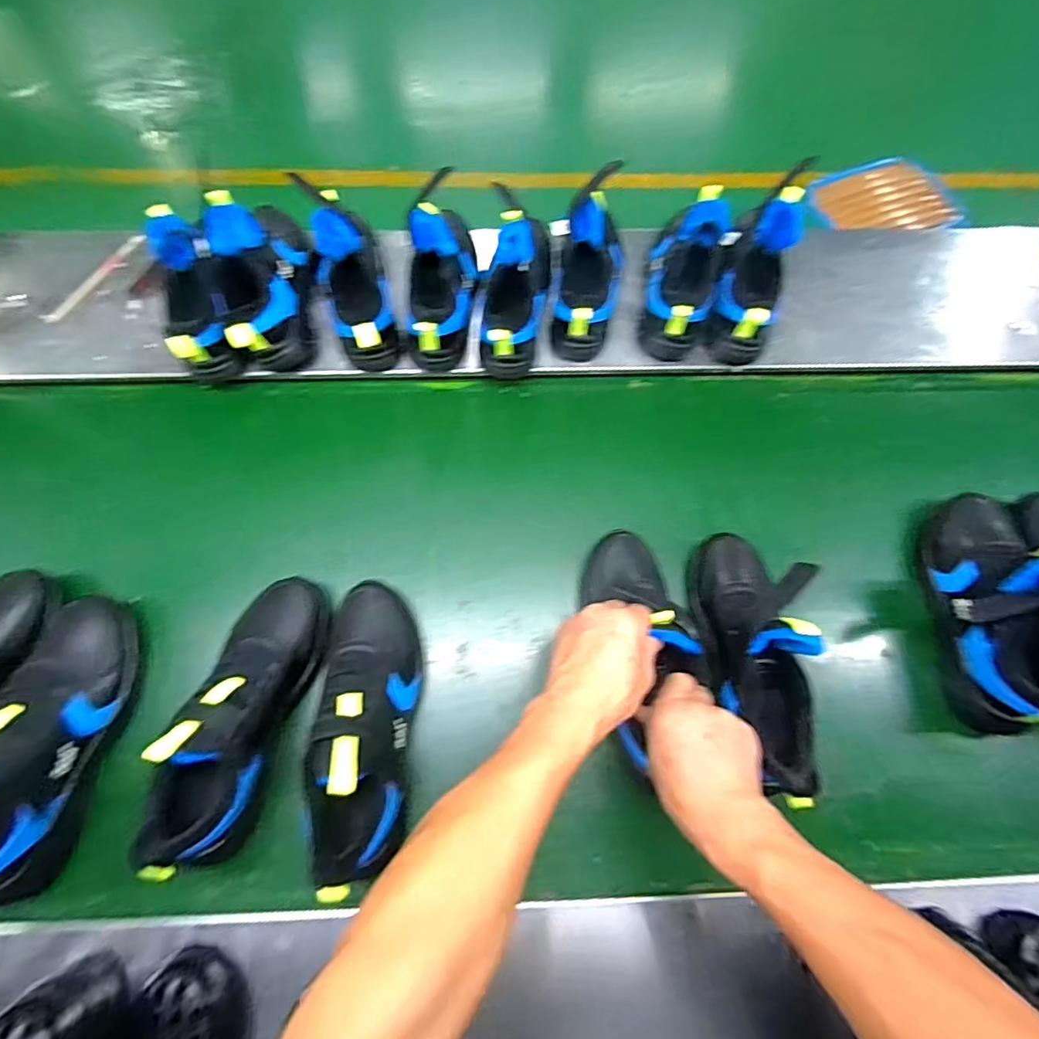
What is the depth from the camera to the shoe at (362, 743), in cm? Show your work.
Opposite edges: (377, 580), (338, 904)
True size across the line of sight ≈ 31.3 cm
Size in the image = sqrt((377 - 338)^2 + (904 - 580)^2) = 326 px
Focal length ≈ 550 px
Distance = focal length * true size / size in the image = 550 * 31.3 / 326 = 52.8 cm
